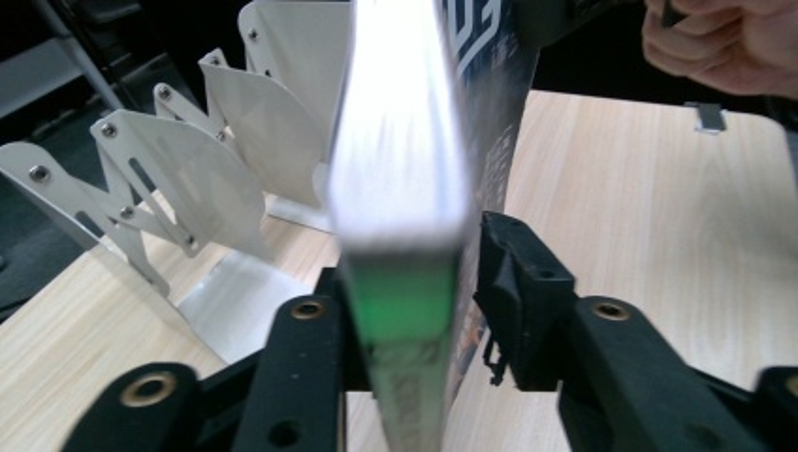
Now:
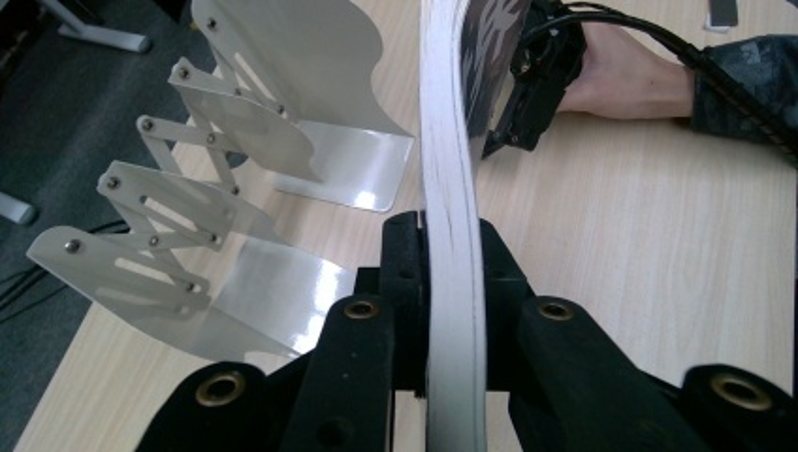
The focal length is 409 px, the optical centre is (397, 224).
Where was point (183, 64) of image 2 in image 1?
[216, 55]
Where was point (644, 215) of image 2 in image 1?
[657, 274]
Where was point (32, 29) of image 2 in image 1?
[78, 109]
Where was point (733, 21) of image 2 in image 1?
[722, 127]
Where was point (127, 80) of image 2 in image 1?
hidden
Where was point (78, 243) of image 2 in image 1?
[44, 171]
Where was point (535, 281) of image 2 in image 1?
hidden
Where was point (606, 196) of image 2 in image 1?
[615, 253]
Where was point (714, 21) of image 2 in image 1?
[704, 125]
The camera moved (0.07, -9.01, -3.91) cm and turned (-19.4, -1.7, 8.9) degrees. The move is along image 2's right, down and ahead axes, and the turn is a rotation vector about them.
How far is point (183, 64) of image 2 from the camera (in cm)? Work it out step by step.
In image 1: (216, 55)
Lens distortion: small
With the camera's turn undone = (216, 55) rotated by (19.4, 1.7, -8.9) degrees = (152, -97)
Parallax in y = -97 − 64 = -161 px
Pixels from centre = -97 − 224 = -321 px
Depth = (focal length × move down − pixels from centre × move ahead) ÷ parallax = (409 × (-9.01) − (-321) × (-3.91)) ÷ (-161) = (-3685.09 − 1255.11) ÷ (-161) = -4940.2 ÷ (-161) = 30.7 cm
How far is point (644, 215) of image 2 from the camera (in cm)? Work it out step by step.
In image 1: (657, 274)
Lens distortion: small
With the camera's turn undone = (657, 274) rotated by (19.4, 1.7, -8.9) degrees = (677, 89)
Parallax in y = 89 − 215 = -126 px
Pixels from centre = 89 − 224 = -135 px
Depth = (focal length × move down − pixels from centre × move ahead) ÷ parallax = (409 × (-9.01) − (-135) × (-3.91)) ÷ (-126) = (-3685.09 − 527.85) ÷ (-126) = -4212.94 ÷ (-126) = 33.4 cm
